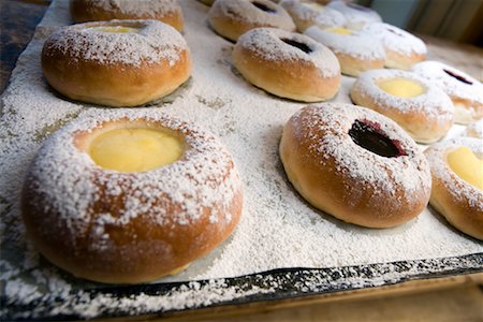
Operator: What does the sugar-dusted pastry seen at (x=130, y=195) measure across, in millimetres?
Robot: 100
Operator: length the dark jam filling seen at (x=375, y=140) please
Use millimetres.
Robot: 37
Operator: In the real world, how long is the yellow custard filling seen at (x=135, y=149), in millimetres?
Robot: 48
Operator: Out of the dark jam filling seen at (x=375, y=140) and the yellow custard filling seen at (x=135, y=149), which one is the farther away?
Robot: dark jam filling
